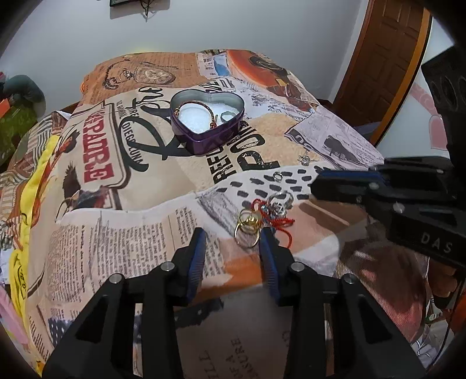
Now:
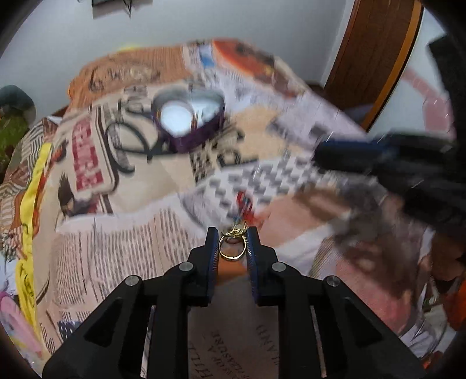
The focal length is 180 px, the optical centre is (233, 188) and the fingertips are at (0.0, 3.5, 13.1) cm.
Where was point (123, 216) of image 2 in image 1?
[133, 212]
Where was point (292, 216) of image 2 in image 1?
[312, 222]
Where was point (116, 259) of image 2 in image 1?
[122, 257]
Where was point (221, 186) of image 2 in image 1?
[242, 188]
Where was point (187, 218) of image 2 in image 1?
[206, 218]
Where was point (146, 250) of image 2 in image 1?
[157, 249]
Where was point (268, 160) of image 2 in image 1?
[288, 166]
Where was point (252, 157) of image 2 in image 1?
[273, 162]
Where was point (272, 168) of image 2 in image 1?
[292, 174]
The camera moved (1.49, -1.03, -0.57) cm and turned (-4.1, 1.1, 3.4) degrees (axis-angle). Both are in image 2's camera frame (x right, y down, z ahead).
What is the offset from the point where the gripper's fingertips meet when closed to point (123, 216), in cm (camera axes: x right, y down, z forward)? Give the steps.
In image 1: (133, 212)
Lens distortion: large, but it has little effect on this depth
Without the rotation = (133, 212) rotated by (4.1, -1.1, -3.4) degrees = (130, 205)
Parallax in y = 205 - 216 = -11 px
Pixels from centre = 205 - 188 = 17 px
Depth = (focal length · move down - pixels from centre · move ahead) / parallax = (180 · (-1.03) - 17 · (-0.57)) / (-11) = (-185.4 - (-9.69)) / (-11) = -175.71 / (-11) = 16.0 cm
Right of the camera ≈ -11.5 cm
Down from the camera ≈ 2.9 cm
Offset = (right, down, depth) - fingertips = (-11.5, 2.9, 16.0) - (0.0, 3.5, 13.1) = (-11.5, -0.6, 2.9) cm
If I closed now, would that point be between the fingertips? no
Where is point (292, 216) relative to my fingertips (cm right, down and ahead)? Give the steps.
In image 1: (312, 222)
Lens distortion: too large to triangulate
Depth ≈ 14.2 cm
Right of the camera ≈ 4.9 cm
Down from the camera ≈ 2.4 cm
Offset = (right, down, depth) - fingertips = (4.9, 2.4, 14.2) - (0.0, 3.5, 13.1) = (4.9, -1.1, 1.1) cm
If I closed now, would that point be between the fingertips? maybe
